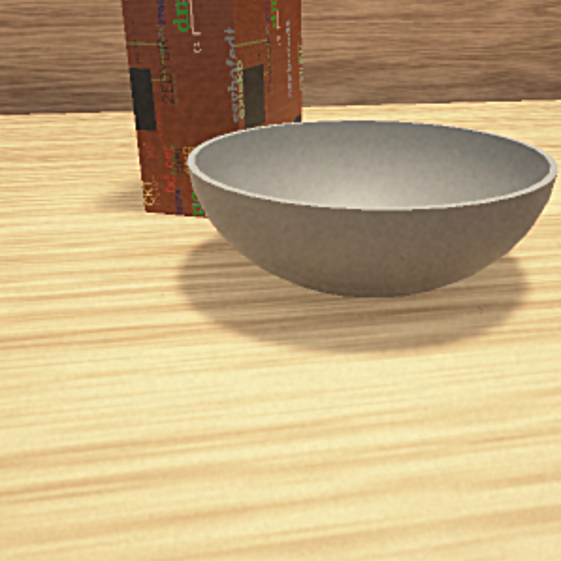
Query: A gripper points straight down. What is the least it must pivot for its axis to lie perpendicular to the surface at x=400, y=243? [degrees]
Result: 71
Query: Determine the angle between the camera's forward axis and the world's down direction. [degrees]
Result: 65
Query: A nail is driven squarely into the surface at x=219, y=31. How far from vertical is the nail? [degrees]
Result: 90
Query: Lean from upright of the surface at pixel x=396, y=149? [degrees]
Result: 20
